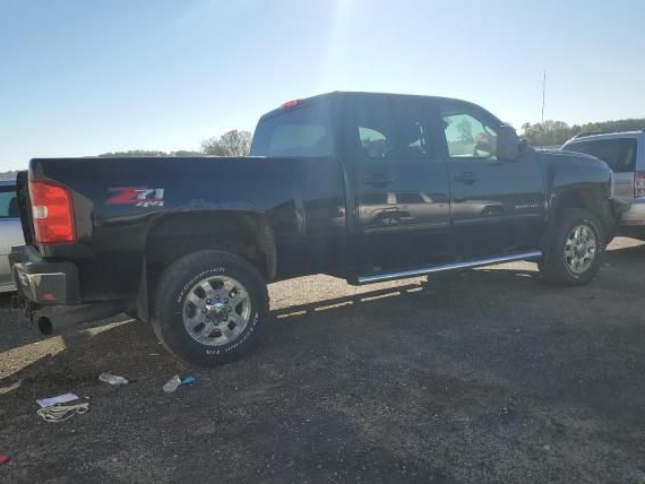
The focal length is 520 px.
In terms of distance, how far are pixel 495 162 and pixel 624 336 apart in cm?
211

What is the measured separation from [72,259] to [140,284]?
501 millimetres

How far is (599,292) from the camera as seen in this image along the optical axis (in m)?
6.07

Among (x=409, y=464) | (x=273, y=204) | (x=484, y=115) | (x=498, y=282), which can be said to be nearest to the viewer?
(x=409, y=464)

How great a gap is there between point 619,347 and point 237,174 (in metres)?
3.30

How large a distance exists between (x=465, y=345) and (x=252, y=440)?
2.16 meters

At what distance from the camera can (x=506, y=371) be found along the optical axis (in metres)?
3.71

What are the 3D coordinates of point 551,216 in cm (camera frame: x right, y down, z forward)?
(262, -29, 602)

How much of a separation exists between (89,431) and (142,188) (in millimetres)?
1599

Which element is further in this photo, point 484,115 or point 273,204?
point 484,115

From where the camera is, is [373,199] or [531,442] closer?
[531,442]

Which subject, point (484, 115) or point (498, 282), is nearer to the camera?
point (484, 115)

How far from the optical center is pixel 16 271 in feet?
12.6

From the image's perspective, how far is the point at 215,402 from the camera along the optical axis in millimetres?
3364

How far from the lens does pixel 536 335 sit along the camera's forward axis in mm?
4502

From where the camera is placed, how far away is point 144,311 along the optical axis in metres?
3.77

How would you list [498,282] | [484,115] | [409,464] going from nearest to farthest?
[409,464]
[484,115]
[498,282]

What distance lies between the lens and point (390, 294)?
6.22 m

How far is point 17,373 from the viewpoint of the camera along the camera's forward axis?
157 inches

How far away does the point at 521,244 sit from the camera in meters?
5.91

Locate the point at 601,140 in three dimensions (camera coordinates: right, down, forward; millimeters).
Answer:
(4397, -1595, 8334)

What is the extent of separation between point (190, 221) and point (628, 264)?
693 centimetres

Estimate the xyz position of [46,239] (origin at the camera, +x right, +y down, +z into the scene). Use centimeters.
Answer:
(-182, -2, 339)
